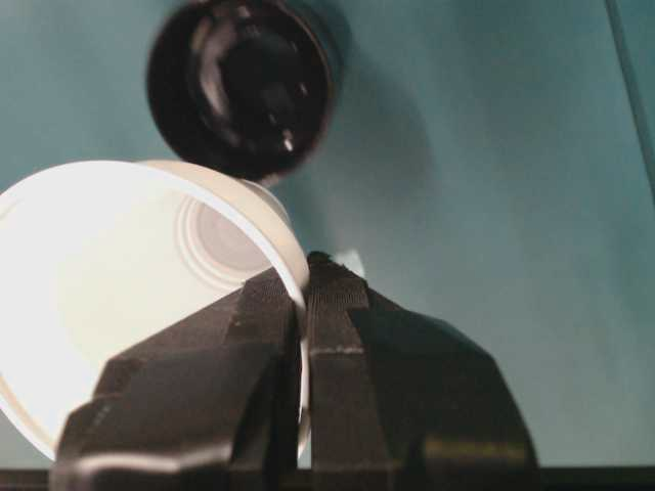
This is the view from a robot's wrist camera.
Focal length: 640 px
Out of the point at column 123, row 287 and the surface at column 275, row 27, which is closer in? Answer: the point at column 123, row 287
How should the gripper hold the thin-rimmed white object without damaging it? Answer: Grip it gently by the rim and avoid squeezing hard, in case it bends or cracks.
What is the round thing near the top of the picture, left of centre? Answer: It looks like a dark, shiny, open cup or similar round container.
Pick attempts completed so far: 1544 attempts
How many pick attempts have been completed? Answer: 1544 attempts
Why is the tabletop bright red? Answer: It isn't red; it's blue-green.
